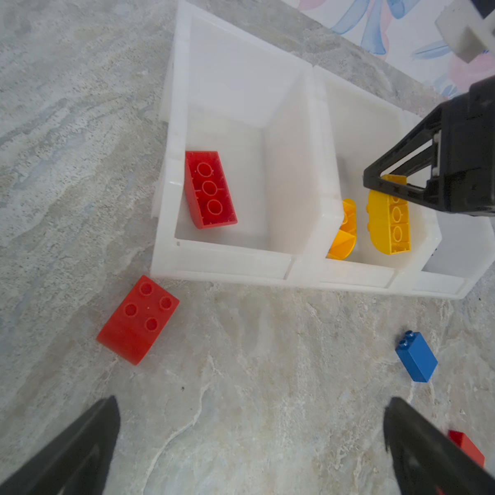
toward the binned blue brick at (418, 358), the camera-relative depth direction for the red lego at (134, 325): farther
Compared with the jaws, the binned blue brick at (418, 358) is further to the right in the image.
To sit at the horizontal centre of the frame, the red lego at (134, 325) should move right.
